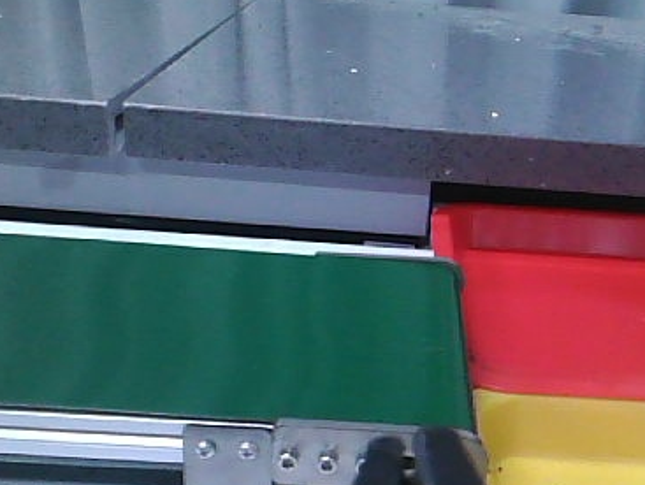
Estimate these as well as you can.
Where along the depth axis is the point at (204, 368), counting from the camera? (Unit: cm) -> The camera is 36 centimeters from the point at (204, 368).
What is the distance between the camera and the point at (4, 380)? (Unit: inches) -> I'd estimate 14 inches.
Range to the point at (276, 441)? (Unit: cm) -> 32 centimeters or so.
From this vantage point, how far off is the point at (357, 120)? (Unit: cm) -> Around 61 centimeters.
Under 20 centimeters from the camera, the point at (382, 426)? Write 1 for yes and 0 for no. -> 0
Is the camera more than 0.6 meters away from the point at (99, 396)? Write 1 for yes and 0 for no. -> 0
